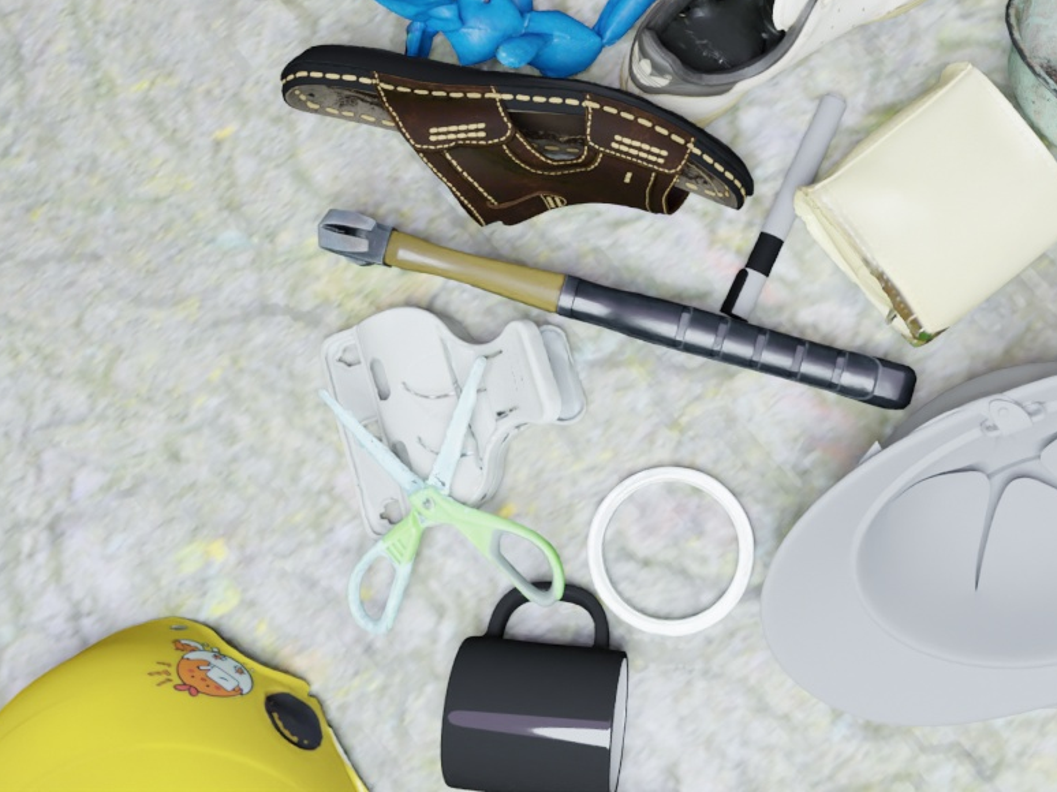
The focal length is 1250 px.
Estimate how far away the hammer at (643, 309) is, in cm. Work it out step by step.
Opposite edges: (319, 226), (911, 389)
Physical span across the view ≈ 33.4 cm
Span in the image = √((911 − 319)² + (389 − 226)²) = 614 px
Distance = focal length × physical span / span in the image = 1250 × 33.4 / 614 = 68.0 cm
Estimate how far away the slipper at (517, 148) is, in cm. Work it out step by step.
Opposite edges: (282, 97), (750, 172)
Physical span across the view ≈ 26.1 cm
Span in the image = √((750 − 282)² + (172 − 97)²) = 474 px
Distance = focal length × physical span / span in the image = 1250 × 26.1 / 474 = 68.8 cm
